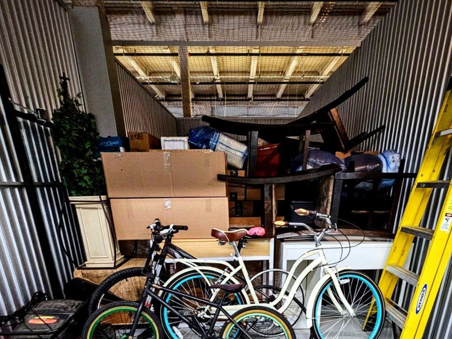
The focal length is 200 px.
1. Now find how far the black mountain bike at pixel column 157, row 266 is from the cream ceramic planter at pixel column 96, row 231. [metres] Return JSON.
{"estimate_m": 0.8}
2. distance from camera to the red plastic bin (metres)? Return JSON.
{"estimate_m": 2.2}
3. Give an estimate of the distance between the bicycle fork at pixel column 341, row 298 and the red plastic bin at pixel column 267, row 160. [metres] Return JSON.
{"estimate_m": 1.4}
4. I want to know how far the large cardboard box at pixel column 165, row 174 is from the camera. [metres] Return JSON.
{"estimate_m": 2.0}
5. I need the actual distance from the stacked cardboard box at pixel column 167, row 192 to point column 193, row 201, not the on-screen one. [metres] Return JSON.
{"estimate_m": 0.3}
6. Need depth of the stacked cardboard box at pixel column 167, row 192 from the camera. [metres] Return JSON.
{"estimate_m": 2.0}
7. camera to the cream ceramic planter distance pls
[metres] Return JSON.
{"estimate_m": 2.0}
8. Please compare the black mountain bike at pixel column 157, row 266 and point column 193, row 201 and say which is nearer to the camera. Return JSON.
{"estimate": "black mountain bike at pixel column 157, row 266"}
